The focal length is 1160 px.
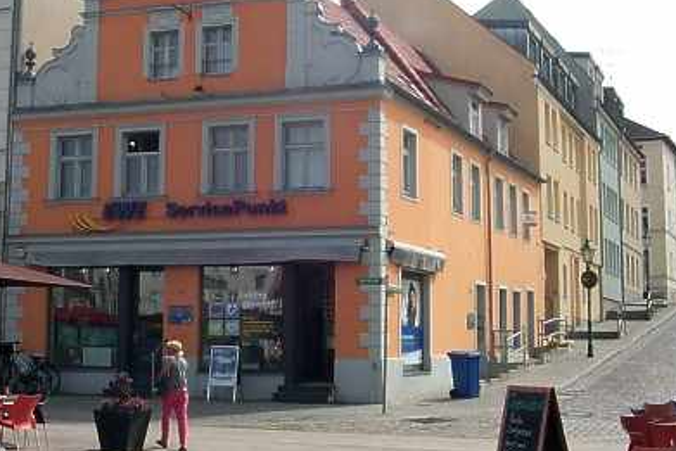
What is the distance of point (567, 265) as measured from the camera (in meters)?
47.4

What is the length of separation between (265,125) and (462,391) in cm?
763

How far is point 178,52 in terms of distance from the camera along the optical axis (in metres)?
27.1

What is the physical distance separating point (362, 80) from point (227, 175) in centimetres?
385

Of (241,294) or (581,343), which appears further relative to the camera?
(581,343)

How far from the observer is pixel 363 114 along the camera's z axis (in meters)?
25.2

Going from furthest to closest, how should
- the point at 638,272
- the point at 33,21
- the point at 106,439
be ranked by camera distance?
the point at 638,272
the point at 33,21
the point at 106,439

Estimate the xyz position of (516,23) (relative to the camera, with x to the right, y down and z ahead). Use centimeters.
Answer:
(638, -725, 4166)

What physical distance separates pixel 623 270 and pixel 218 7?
38.9 metres

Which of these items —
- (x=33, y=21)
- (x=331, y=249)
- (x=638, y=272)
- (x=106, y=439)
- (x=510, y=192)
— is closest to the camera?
(x=106, y=439)

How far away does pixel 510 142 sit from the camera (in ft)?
129

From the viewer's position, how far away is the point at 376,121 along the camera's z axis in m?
25.1

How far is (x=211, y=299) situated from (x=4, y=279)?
29.6 ft

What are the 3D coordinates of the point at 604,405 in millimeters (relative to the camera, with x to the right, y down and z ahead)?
(5532, 3732, 24536)

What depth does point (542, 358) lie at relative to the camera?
36.2 meters

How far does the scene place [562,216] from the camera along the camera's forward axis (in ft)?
150

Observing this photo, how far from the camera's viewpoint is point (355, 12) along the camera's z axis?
33.5 m

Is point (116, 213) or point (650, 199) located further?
point (650, 199)

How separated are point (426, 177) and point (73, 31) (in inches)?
365

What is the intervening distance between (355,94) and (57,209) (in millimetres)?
7851

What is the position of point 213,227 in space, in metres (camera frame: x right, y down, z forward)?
(-2.80, 0.04, 26.08)

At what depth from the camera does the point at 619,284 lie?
5899 centimetres
